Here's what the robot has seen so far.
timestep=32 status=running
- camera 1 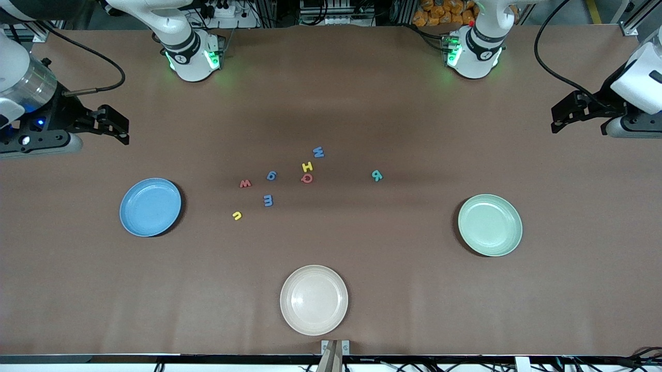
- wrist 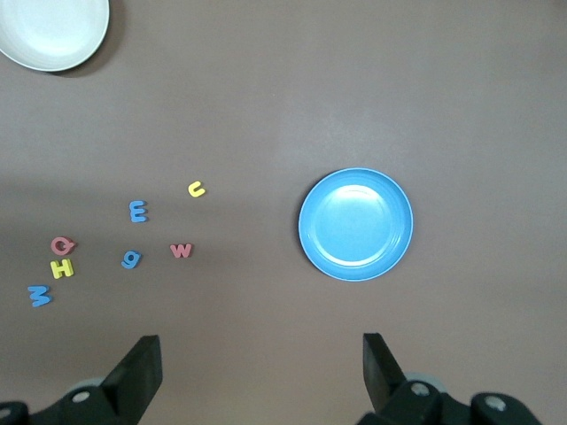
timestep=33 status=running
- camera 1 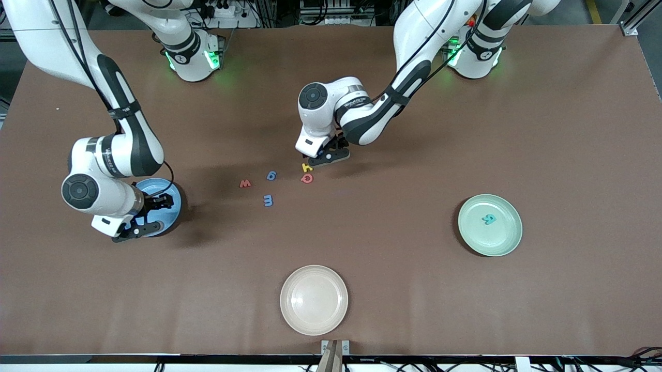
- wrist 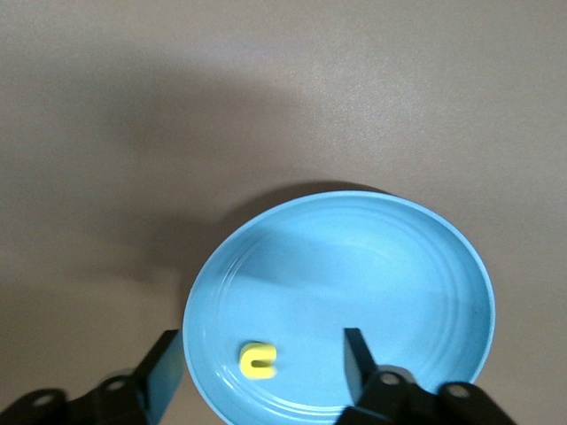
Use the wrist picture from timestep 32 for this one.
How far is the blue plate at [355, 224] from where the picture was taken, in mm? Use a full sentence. The blue plate at [355, 224] sits 604 mm from the camera.
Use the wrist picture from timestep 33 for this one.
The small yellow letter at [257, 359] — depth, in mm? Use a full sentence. The camera depth at the small yellow letter at [257, 359] is 234 mm.
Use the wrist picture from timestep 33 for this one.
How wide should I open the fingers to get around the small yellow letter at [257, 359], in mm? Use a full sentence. To grasp the small yellow letter at [257, 359], the gripper must open about 24 mm.
